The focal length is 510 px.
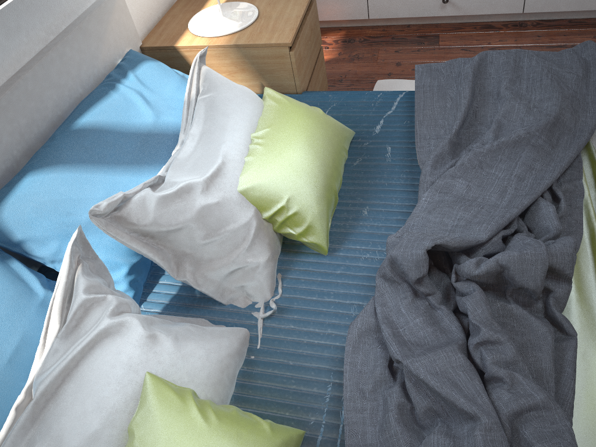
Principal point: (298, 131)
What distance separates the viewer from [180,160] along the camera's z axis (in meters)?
1.32

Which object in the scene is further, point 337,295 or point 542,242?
point 337,295

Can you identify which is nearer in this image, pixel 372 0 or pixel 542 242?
pixel 542 242

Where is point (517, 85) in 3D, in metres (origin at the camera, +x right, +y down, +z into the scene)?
(0.66, -0.14, 1.53)

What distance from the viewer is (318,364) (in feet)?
3.58

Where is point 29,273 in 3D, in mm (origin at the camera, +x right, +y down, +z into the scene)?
(-607, 323, 1151)

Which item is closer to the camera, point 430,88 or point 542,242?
point 542,242

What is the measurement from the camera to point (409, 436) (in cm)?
87

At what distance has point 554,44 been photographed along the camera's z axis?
2414 mm

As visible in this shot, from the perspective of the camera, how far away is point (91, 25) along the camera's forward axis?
64.9 inches

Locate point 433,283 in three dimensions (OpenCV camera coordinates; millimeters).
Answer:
(282, 317, 1060)

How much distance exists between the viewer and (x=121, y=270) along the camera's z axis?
1255mm

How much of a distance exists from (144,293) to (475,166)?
2.97 feet

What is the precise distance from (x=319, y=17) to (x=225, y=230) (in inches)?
72.8

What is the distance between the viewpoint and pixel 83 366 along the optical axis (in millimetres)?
924

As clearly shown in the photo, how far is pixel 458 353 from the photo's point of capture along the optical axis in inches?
36.3

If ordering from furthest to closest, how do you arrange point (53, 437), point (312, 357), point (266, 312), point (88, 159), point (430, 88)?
point (430, 88) > point (88, 159) > point (266, 312) > point (312, 357) > point (53, 437)

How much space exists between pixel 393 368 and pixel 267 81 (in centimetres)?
116

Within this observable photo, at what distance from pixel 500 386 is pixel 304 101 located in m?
1.16

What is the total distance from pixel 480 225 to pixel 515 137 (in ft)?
1.08

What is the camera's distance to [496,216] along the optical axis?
1.12 meters

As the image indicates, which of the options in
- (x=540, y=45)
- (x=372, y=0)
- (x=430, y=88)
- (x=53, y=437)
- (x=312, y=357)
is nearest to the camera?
(x=53, y=437)

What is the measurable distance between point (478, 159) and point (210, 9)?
126 cm
